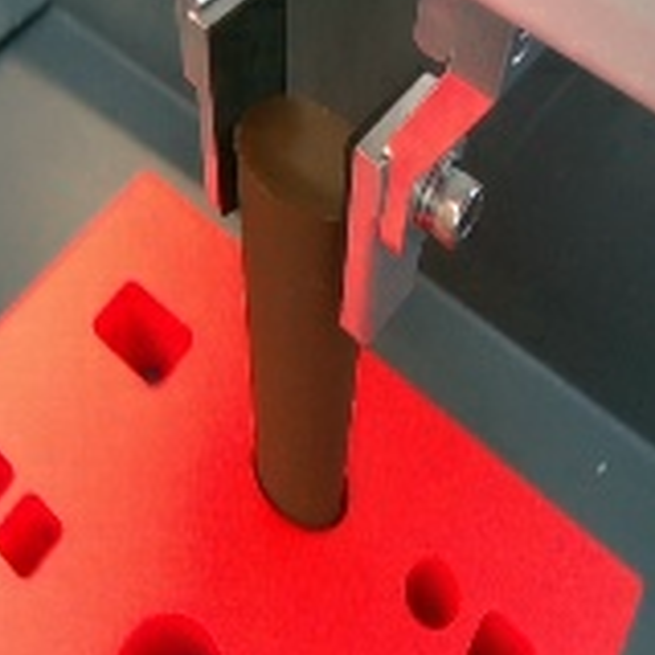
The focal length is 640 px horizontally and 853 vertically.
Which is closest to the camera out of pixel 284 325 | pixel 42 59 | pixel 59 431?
pixel 284 325

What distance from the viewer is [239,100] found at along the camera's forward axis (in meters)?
0.141

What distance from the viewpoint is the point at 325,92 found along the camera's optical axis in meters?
0.330

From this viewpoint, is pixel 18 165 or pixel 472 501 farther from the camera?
pixel 18 165

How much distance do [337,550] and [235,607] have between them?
0.037 metres

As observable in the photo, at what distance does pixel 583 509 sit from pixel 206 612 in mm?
173

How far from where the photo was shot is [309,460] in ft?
0.621

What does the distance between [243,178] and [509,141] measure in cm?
17.9

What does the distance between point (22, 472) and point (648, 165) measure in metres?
0.249

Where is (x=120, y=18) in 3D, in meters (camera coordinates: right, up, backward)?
(-0.122, 0.136, -0.371)

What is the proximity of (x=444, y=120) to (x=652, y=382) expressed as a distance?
0.722 ft

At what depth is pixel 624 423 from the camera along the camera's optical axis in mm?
303

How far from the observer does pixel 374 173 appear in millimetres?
113

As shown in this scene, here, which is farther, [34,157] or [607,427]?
[34,157]

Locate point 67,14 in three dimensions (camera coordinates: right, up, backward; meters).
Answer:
(-0.163, 0.148, -0.393)

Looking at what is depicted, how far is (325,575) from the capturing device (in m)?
0.208

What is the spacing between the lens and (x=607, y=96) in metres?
0.260

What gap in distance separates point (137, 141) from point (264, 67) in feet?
0.759

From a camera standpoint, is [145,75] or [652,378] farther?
[145,75]

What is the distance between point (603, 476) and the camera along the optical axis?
0.962ft

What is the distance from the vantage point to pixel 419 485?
0.227 metres

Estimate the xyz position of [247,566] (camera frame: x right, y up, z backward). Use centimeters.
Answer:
(-2.6, -5.9, -20.6)

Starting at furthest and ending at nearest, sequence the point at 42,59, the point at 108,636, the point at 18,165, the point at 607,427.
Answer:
the point at 42,59 > the point at 18,165 > the point at 607,427 > the point at 108,636
